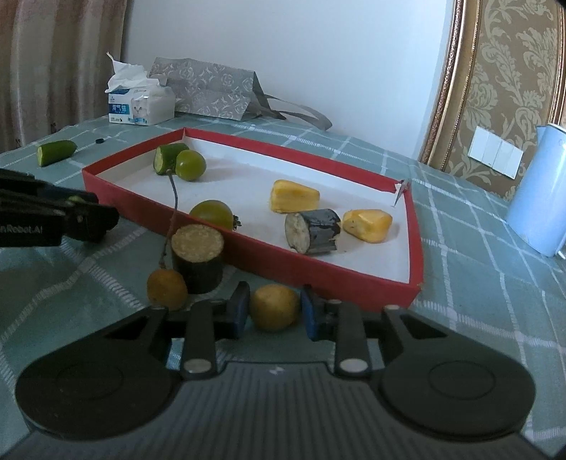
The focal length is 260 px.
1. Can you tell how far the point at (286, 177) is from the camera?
329 mm
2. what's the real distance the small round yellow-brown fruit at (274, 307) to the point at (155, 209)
124 mm
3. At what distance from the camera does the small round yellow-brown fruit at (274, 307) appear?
129 mm
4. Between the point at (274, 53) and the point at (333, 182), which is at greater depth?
the point at (274, 53)
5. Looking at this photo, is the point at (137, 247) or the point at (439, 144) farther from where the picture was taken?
the point at (439, 144)
